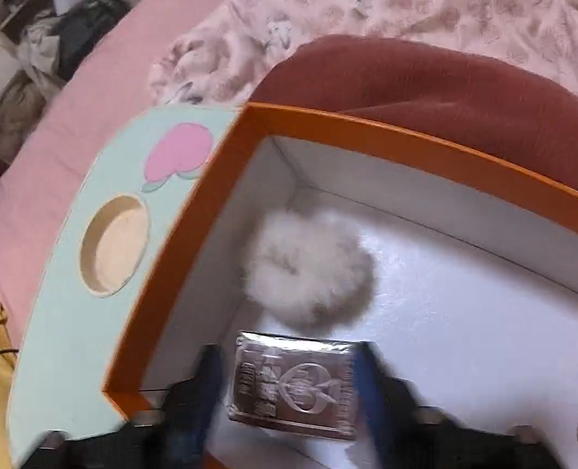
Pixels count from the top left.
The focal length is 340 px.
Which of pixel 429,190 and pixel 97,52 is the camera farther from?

Pixel 97,52 is further.

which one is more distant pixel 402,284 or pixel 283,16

I think pixel 283,16.

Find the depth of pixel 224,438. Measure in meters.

Estimated at 0.130 m.

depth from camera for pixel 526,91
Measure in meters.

Depth: 0.150 m.

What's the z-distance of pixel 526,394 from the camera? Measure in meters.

Depth: 0.104 m.

